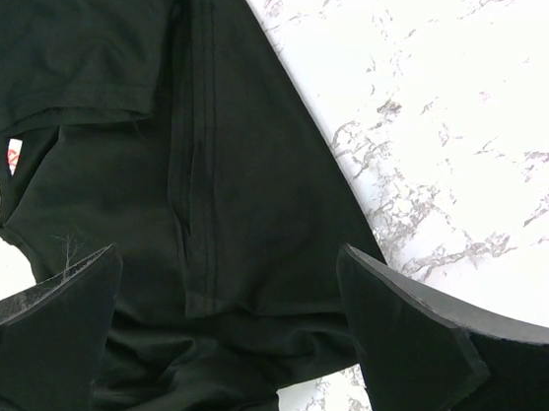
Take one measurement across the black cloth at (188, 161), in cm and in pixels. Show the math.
Actual size ≈ 22.1 cm
Edge pixels: (9, 242), (306, 108)
Size in pixels = √((306 - 9)² + (242 - 108)²) = 326 px
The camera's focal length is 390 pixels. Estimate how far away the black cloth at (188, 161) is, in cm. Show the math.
Distance = focal length × actual size / size in pixels = 390 × 22.1 / 326 = 26.4 cm
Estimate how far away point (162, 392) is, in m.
0.216
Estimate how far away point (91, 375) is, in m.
0.120
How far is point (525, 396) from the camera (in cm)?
5.6
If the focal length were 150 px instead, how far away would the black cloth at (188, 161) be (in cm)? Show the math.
Distance = focal length × actual size / size in pixels = 150 × 22.1 / 326 = 10.2 cm
